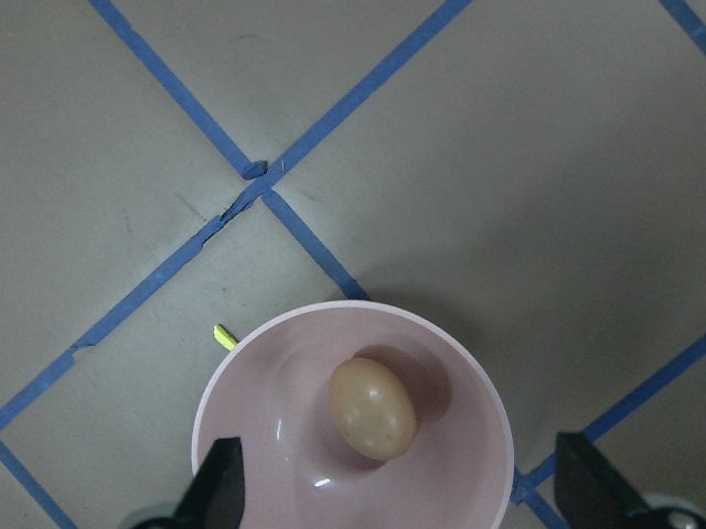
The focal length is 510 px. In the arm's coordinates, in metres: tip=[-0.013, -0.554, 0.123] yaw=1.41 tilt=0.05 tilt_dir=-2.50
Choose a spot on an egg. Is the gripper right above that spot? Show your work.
Egg: at (371, 408)
Spot straight below the gripper: (387, 358)
Offset right in the picture ≈ -0.008 m
Offset up in the picture ≈ -0.020 m
Picture right, in the arm's axes = (cos(yaw), sin(yaw)) = (cos(1.41), sin(1.41)) = (0.160, 0.987)
Picture up, in the arm's axes = (-sin(yaw), cos(yaw)) = (-0.987, 0.160)
Move = offset right × picture right + offset up × picture up = -0.008 × (0.160, 0.987) + (-0.020) × (-0.987, 0.160) = (0.018, -0.011) m
New position = tip + move = (-0.013, -0.554) + (0.018, -0.011) = (0.005, -0.565) m
Distance to move = √(0.018² + (-0.011)²) = 0.021 m
Lined up (within 0.02 m)? 0.021 ≥ 0.02, so no
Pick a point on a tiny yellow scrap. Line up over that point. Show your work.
Tiny yellow scrap: at (222, 335)
Spot straight below the gripper: (387, 358)
Offset right in the picture ≈ -0.093 m
Offset up in the picture ≈ 0.010 m
Picture right, in the arm's axes = (cos(yaw), sin(yaw)) = (cos(1.41), sin(1.41)) = (0.160, 0.987)
Picture up, in the arm's axes = (-sin(yaw), cos(yaw)) = (-0.987, 0.160)
Move = offset right × picture right + offset up × picture up = -0.093 × (0.160, 0.987) + 0.010 × (-0.987, 0.160) = (-0.025, -0.090) m
New position = tip + move = (-0.013, -0.554) + (-0.025, -0.090) = (-0.038, -0.644) m
Distance to move = √((-0.025)² + (-0.090)²) = 0.093 m
Lined up already (within 0.02 m)? 0.093 ≥ 0.02, so no
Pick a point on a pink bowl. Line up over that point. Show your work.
Pink bowl: at (307, 482)
Spot straight below the gripper: (387, 358)
Offset right in the picture ≈ -0.044 m
Offset up in the picture ≈ -0.070 m
Picture right, in the arm's axes = (cos(yaw), sin(yaw)) = (cos(1.41), sin(1.41)) = (0.160, 0.987)
Picture up, in the arm's axes = (-sin(yaw), cos(yaw)) = (-0.987, 0.160)
Move = offset right × picture right + offset up × picture up = -0.044 × (0.160, 0.987) + (-0.070) × (-0.987, 0.160) = (0.062, -0.055) m
New position = tip + move = (-0.013, -0.554) + (0.062, -0.055) = (0.049, -0.609) m
Distance to move = √(0.062² + (-0.055)²) = 0.083 m
Lined up already (within 0.02 m)? 0.083 ≥ 0.02, so no
